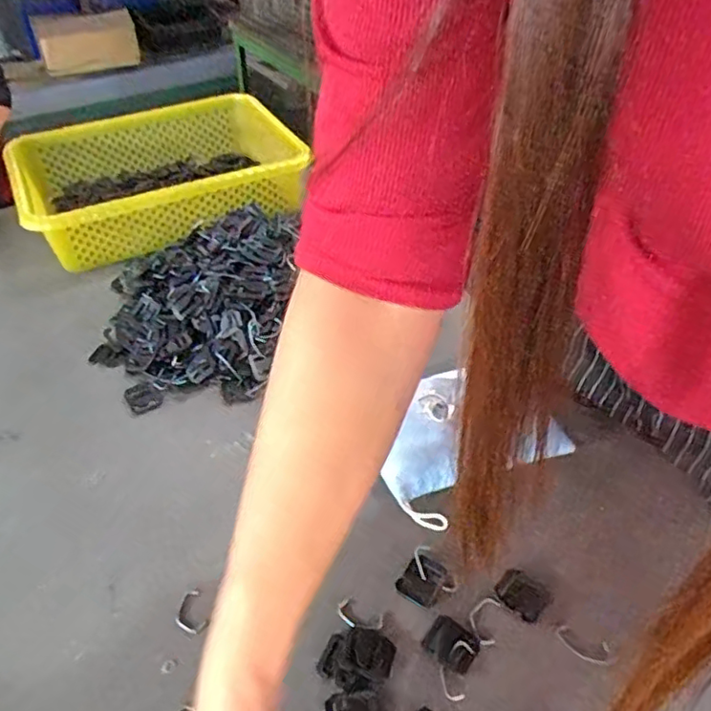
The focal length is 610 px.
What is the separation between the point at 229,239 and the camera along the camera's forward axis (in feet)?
2.18

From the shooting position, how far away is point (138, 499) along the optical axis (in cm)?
50.7

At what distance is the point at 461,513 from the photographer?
1.593ft

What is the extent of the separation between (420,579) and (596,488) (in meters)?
0.16

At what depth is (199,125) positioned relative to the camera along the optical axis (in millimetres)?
927

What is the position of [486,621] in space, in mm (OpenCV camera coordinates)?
(92, 187, 429)

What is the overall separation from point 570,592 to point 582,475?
3.75 inches

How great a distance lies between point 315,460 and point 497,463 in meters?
0.25

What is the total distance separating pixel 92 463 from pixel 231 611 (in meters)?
0.30

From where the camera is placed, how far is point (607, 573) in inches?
17.56

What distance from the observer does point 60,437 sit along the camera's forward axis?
1.799 feet

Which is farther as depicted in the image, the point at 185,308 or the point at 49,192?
the point at 49,192

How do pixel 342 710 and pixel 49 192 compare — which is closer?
pixel 342 710

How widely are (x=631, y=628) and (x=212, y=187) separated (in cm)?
61.6

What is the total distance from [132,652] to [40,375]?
12.45 inches

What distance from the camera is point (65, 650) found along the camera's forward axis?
1.361 feet

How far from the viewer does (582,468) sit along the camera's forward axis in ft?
1.63

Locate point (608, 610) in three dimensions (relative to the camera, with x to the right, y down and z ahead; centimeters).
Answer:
(17.6, 17.8, 42.9)

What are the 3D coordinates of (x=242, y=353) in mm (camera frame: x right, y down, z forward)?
(-112, -2, 599)

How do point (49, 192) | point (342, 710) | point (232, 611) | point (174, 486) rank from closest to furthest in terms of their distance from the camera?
point (232, 611)
point (342, 710)
point (174, 486)
point (49, 192)

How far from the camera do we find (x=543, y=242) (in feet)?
1.77

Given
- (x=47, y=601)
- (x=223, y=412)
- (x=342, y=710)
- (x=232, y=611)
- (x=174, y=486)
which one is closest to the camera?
(x=232, y=611)

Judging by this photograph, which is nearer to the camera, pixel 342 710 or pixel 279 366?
pixel 279 366
